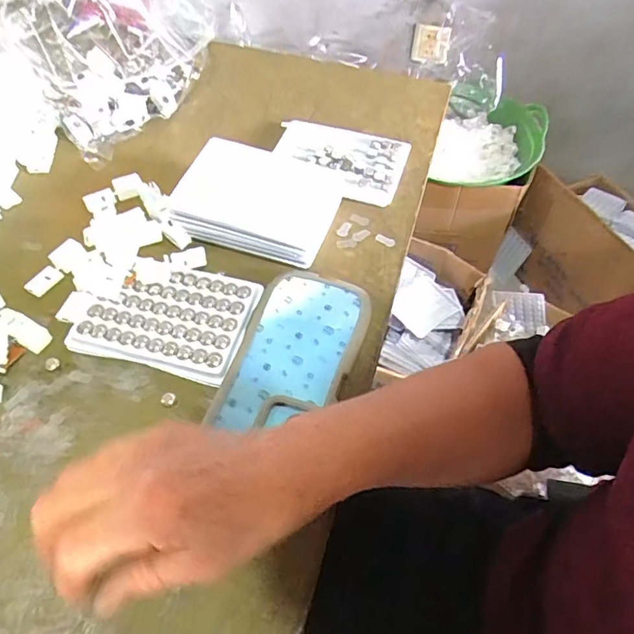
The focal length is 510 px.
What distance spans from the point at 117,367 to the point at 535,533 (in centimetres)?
32.6

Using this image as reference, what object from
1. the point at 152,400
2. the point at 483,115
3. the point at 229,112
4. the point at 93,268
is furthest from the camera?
the point at 483,115

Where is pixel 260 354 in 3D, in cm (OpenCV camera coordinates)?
(-4.2, 2.7, 37.3)

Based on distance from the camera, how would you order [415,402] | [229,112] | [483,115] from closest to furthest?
[415,402]
[229,112]
[483,115]

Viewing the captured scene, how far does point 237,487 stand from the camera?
229 mm

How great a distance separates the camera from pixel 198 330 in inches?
15.21

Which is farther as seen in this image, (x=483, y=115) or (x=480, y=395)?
(x=483, y=115)

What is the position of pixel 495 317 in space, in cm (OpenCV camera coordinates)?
(32.2, 0.1, 91.2)

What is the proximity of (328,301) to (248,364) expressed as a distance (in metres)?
0.082

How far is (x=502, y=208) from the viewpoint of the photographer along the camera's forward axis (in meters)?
1.098

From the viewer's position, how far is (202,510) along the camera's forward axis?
22.0 cm

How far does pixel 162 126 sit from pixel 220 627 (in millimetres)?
480

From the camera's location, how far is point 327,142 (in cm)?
52.0

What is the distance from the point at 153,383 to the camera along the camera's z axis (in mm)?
372

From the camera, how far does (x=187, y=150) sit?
21.00 inches

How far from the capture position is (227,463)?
0.786ft

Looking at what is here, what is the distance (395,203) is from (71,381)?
1.044ft

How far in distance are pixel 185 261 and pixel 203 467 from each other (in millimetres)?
219

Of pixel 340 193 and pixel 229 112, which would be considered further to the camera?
pixel 229 112

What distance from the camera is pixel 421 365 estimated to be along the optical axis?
91.0 centimetres

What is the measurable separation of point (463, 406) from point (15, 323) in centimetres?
33.7

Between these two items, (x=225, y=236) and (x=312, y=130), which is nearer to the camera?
(x=225, y=236)

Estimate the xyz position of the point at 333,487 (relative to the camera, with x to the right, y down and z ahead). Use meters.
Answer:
(0.008, 0.085, 0.252)
